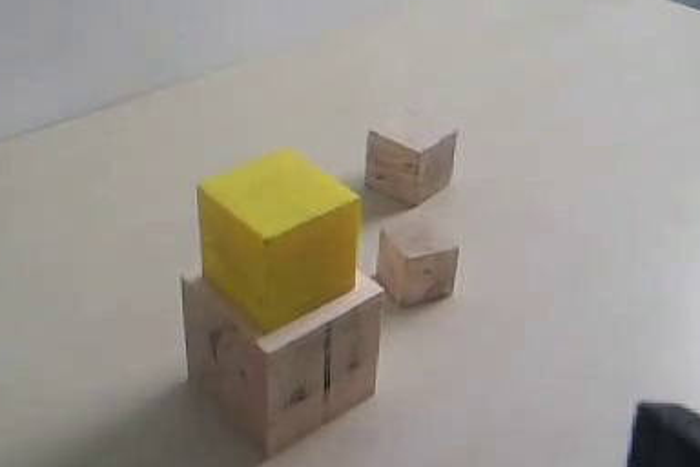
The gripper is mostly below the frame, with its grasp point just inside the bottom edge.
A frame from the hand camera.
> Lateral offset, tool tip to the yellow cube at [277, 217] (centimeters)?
Left: 0.6 centimetres
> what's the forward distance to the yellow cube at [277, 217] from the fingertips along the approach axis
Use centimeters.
30.3 centimetres
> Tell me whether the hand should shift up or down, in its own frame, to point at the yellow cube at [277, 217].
Down
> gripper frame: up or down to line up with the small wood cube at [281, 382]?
Down
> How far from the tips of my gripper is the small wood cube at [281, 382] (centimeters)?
34.2 centimetres
